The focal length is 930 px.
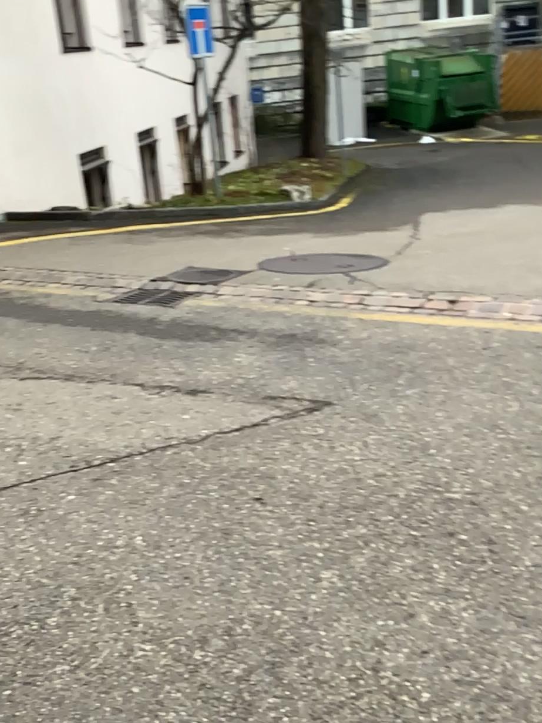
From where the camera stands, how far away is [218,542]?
3.00 m

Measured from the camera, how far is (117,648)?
2463 mm

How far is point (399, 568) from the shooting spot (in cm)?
280

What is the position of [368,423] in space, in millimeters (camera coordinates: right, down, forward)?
(409, 264, 3926)

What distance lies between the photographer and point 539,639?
96.0 inches

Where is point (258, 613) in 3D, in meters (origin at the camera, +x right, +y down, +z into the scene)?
(-0.04, 0.71, 2.60)

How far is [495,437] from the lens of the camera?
12.3ft

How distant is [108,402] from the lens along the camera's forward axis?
14.1ft

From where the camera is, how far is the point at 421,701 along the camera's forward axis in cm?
222

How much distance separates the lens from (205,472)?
3527mm

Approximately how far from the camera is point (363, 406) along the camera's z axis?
413 centimetres

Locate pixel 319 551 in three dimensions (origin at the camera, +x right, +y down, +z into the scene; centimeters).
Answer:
(15, 60, 292)
